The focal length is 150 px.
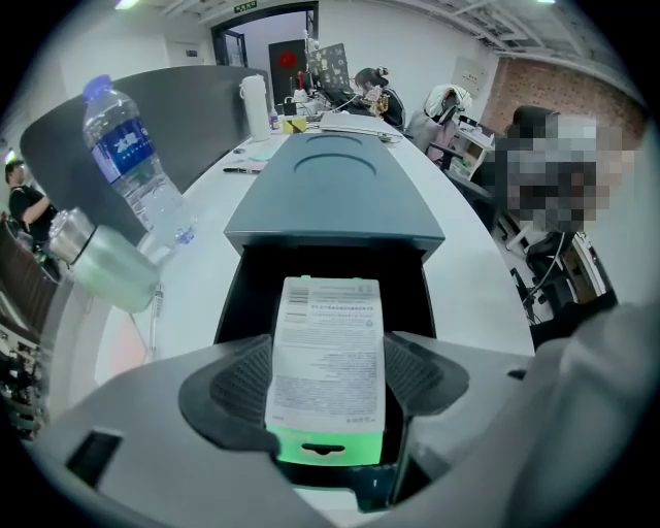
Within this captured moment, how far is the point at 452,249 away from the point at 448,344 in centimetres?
17.3

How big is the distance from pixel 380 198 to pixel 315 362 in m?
0.123

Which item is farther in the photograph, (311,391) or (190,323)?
(190,323)

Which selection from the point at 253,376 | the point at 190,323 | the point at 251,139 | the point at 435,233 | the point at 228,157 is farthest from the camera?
the point at 251,139

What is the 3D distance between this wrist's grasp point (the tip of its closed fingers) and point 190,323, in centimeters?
14.6

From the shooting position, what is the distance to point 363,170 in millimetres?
139

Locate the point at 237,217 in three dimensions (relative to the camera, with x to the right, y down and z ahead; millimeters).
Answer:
(-65, -31, 98)

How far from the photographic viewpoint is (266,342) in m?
0.081

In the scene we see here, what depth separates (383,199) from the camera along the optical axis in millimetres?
112

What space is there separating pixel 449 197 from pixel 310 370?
353 millimetres

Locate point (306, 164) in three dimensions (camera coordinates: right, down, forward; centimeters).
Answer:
(-2.4, -10.0, 14.4)

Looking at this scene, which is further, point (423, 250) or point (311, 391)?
point (423, 250)

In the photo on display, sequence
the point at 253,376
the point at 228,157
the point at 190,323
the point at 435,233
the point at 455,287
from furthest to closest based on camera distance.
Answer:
the point at 228,157 → the point at 455,287 → the point at 190,323 → the point at 435,233 → the point at 253,376

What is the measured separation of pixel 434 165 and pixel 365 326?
47.4 centimetres

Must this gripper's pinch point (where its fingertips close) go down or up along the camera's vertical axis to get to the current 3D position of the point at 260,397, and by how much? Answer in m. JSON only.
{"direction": "down", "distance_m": 0.024}

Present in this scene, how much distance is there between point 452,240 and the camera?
185mm

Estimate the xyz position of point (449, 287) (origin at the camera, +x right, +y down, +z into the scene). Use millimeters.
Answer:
(131, 28, 146)

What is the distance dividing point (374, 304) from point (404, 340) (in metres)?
0.032

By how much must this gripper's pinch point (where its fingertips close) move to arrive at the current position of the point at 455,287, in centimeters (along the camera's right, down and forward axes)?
(13.2, -2.5, 3.6)

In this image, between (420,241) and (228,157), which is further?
(228,157)

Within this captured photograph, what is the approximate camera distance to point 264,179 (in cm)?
12.5

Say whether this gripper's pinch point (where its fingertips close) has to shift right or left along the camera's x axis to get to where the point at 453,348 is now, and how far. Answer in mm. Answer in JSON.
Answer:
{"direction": "right", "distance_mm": 44}

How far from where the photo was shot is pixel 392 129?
1.368 ft

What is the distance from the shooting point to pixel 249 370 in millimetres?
61

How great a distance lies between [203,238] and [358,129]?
1.603 ft

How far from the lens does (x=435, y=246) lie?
9.8cm

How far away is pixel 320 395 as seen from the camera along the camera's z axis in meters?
0.075
